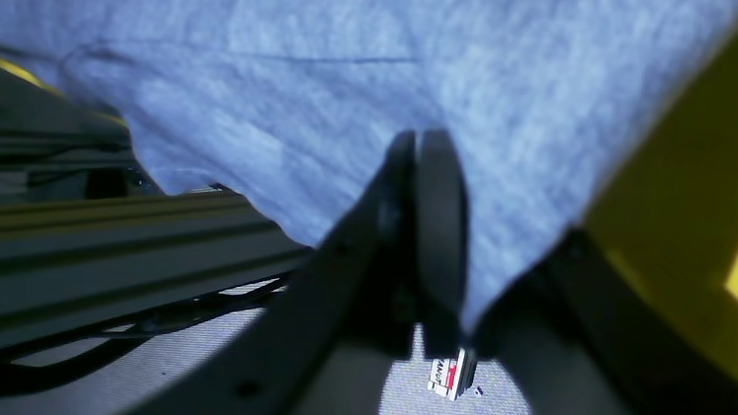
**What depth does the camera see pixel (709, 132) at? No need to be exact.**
Somewhere near 15cm.

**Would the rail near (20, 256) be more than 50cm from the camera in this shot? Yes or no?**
no

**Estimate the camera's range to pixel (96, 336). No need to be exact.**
Estimated at 37cm.

